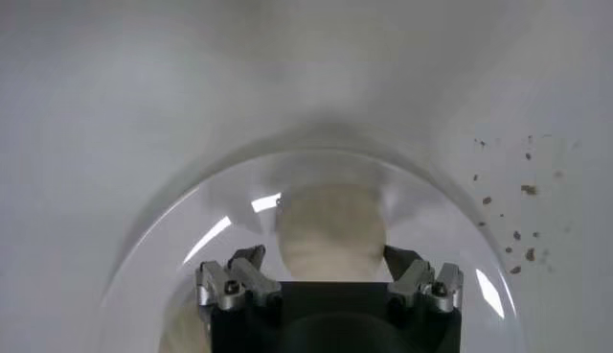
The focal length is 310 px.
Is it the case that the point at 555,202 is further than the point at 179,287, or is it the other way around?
the point at 555,202

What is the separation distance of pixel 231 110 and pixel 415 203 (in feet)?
0.547

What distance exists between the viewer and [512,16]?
0.285 meters

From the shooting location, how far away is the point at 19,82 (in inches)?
9.71

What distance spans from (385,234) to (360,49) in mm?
158

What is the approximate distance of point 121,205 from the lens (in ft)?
0.806

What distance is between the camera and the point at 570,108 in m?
0.283

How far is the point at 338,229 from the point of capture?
259mm

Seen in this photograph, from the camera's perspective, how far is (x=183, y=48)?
0.258 meters

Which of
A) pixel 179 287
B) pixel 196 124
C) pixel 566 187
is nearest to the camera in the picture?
pixel 179 287

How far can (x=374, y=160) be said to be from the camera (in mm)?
244

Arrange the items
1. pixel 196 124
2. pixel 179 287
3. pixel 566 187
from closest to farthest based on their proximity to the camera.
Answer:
pixel 179 287
pixel 196 124
pixel 566 187

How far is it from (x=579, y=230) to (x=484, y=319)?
0.122 metres

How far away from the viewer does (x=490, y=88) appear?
278 millimetres

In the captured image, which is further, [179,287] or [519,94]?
[519,94]

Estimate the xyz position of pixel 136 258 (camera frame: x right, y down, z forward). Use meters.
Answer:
(-0.125, 0.058, 0.223)

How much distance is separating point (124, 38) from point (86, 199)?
0.133 metres

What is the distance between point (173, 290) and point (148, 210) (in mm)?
65

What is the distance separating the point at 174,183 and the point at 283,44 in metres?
0.146

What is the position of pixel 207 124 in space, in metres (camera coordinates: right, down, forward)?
(-0.084, -0.044, 0.256)

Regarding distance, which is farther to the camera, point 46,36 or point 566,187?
point 566,187

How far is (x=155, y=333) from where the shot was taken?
0.231 metres

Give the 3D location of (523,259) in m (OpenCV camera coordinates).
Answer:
(0.185, 0.071, 0.269)
